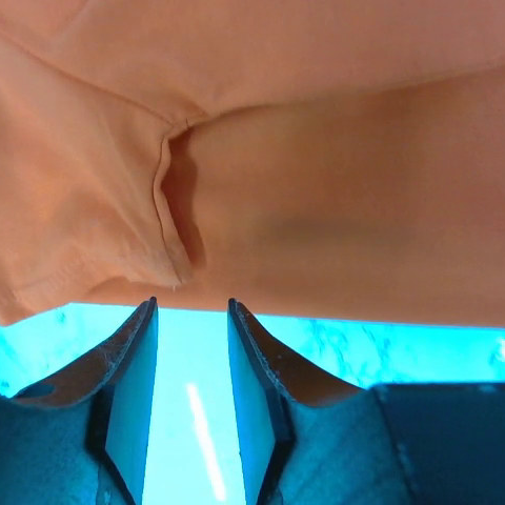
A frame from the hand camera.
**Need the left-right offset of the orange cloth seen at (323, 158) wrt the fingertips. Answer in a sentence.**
The lateral offset of the orange cloth from the gripper fingertips is 1.8 inches to the right.

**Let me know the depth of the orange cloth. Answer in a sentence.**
The orange cloth has a depth from the camera of 5.4 inches.

